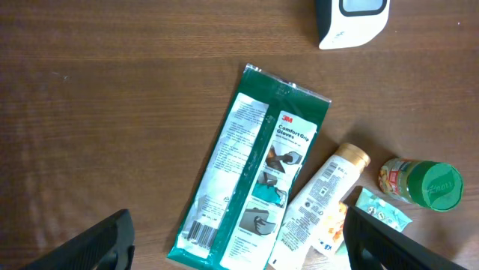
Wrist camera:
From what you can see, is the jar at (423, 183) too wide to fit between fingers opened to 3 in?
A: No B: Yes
A
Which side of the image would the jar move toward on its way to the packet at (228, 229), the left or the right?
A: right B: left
B
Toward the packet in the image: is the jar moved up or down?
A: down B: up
A
